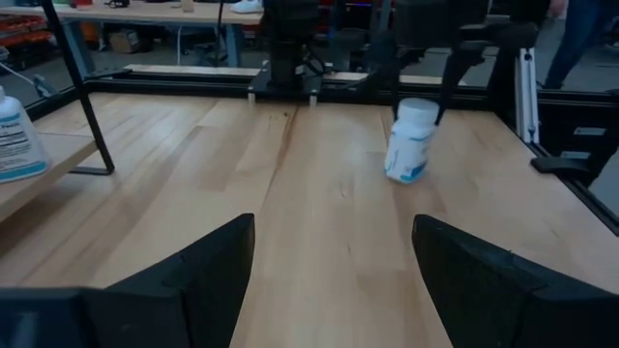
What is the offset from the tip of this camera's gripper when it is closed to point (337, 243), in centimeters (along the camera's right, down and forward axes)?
(1.2, 3.9, 16.8)

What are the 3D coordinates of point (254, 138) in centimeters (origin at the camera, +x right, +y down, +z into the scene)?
(-7.9, -5.4, 43.6)

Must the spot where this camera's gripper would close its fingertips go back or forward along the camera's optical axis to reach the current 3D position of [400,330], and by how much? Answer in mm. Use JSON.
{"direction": "forward", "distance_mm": 103}

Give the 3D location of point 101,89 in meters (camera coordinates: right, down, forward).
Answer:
(-0.390, -0.163, 0.574)

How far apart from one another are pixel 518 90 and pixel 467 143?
0.128m

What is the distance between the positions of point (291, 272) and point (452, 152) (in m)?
0.284

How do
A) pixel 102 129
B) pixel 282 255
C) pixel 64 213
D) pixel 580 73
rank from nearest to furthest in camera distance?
pixel 282 255 → pixel 64 213 → pixel 102 129 → pixel 580 73

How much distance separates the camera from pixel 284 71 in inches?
20.62

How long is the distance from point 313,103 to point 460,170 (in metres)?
0.262

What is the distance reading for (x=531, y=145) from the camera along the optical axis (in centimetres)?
43.8

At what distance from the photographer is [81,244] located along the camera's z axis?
270 millimetres

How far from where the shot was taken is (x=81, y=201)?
1.043 ft

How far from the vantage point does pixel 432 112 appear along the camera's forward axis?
1.037 feet

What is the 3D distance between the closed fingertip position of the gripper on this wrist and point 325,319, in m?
0.135

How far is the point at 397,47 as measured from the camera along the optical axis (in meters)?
0.312

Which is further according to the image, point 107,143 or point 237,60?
point 237,60

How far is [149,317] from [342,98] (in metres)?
0.525

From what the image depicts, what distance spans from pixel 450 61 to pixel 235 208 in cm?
25.0

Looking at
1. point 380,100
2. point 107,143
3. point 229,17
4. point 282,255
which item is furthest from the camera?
point 229,17

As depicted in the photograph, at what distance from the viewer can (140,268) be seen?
0.821 ft

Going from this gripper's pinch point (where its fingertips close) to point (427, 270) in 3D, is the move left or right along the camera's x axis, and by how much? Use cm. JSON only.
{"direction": "right", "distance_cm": 2.6}

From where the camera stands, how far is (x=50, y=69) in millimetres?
3172

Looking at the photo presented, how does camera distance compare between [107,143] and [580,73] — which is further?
[580,73]

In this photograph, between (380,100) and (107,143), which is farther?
(380,100)

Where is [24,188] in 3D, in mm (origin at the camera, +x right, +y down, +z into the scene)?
(-242, 9, 262)

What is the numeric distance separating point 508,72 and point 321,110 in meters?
0.299

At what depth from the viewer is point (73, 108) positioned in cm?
51.2
